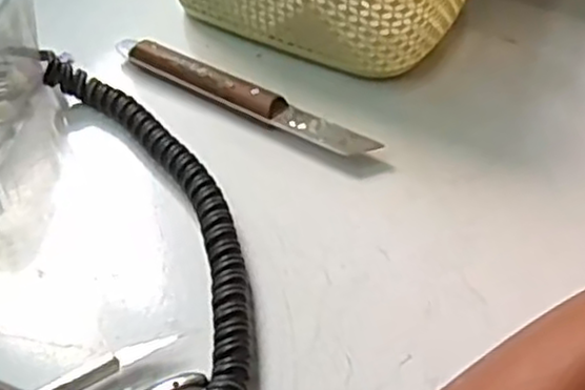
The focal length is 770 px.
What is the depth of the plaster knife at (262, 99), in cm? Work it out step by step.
Edge pixels: (122, 43), (369, 154)
Real size across the line of sight ~ 13.3 cm
Apparent size = sqrt((369 - 122)**2 + (154 - 43)**2) = 271 px
Distance from the camera = focal length * real size / apparent size = 770 * 13.3 / 271 = 37.8 cm
